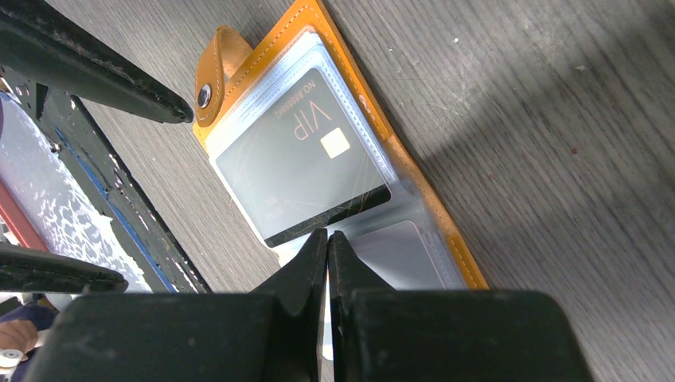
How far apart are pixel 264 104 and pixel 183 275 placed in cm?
21.5

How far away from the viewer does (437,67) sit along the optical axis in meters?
0.106

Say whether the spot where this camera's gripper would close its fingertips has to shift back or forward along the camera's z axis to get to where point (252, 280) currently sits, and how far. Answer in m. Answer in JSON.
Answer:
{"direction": "forward", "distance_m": 0.080}

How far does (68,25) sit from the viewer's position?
87 millimetres

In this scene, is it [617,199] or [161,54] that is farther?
[161,54]

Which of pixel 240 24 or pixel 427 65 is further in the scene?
pixel 240 24

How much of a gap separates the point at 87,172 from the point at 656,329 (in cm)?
39.6

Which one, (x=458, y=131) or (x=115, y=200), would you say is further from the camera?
(x=115, y=200)

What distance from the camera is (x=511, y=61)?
94mm

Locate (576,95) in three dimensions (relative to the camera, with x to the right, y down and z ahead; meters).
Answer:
(0.063, -0.026, 0.089)

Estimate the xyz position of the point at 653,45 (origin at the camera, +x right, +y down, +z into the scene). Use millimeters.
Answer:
(72, -34, 77)

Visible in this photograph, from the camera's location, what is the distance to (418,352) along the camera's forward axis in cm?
3.0

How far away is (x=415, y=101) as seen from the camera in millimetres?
114

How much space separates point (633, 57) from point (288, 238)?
136 millimetres

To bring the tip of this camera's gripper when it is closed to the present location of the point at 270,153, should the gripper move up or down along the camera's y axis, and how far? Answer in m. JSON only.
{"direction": "up", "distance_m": 0.036}

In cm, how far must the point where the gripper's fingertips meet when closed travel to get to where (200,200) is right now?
11.5

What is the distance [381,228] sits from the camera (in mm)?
130

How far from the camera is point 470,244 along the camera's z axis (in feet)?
0.409

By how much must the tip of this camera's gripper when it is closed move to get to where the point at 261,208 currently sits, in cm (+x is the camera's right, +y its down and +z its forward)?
(-3.2, -1.2, 1.8)

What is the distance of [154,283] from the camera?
0.337m

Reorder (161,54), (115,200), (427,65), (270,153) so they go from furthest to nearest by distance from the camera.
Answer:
(115,200) → (161,54) → (270,153) → (427,65)

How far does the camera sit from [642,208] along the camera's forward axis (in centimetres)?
9.0

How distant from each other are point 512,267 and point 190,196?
19.5 cm

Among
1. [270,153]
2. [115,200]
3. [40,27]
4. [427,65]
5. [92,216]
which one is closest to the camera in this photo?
[40,27]

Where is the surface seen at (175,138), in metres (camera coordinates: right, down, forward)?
(-0.097, -0.035, 0.211)

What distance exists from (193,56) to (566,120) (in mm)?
161

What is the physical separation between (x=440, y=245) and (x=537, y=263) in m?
0.031
